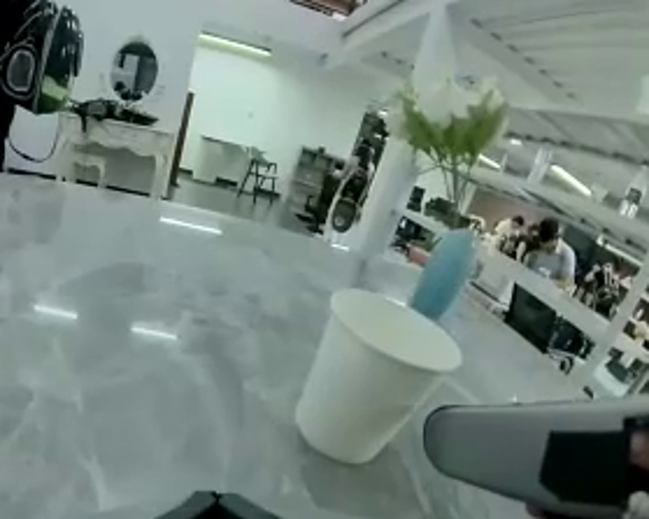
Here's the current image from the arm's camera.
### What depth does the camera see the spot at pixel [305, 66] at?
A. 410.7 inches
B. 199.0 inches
B

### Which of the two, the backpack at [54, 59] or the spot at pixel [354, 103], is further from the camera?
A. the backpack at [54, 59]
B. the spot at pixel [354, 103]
B

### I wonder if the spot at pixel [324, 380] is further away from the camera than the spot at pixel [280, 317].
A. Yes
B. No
B

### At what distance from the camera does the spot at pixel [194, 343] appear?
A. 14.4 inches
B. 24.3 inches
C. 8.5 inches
C

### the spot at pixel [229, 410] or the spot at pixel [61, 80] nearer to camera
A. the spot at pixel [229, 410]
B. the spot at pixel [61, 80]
A

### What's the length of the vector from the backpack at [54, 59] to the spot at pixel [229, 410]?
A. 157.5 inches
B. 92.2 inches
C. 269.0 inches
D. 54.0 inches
D

